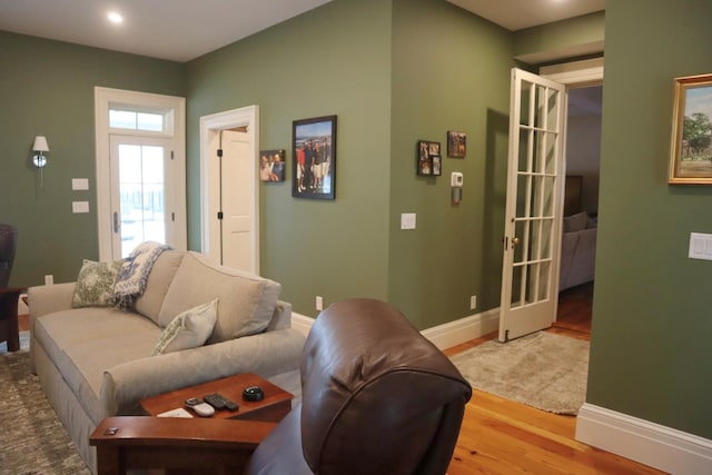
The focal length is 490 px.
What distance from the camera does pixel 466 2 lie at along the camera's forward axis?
388 centimetres

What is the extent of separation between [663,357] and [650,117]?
114 centimetres

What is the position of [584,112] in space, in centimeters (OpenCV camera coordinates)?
(421, -229, 907)

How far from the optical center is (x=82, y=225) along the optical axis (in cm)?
533

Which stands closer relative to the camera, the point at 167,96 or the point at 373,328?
the point at 373,328

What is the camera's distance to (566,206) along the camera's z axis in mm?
9180

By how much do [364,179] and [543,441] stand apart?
6.94 feet

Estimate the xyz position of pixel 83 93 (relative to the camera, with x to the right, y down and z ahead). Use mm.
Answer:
(-2904, -1532, 5258)

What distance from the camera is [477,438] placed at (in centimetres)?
269

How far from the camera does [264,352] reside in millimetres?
2256

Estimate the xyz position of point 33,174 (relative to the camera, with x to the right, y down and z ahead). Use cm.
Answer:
(-329, -65, 502)

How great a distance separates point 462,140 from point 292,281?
1.93 meters

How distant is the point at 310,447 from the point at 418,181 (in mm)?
3012

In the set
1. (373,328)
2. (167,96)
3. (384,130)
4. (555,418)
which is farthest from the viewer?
(167,96)

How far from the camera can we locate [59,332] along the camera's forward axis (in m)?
2.85

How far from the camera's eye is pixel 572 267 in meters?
6.05

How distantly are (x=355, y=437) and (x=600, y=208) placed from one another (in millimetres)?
2067

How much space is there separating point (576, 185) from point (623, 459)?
7709mm

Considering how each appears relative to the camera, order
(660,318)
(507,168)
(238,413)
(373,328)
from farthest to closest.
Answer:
(507,168) > (660,318) > (238,413) > (373,328)

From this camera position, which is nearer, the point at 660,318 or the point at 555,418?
the point at 660,318

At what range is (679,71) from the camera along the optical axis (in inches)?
87.6

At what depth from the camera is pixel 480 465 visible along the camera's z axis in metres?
2.43

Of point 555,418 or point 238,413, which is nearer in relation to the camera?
point 238,413
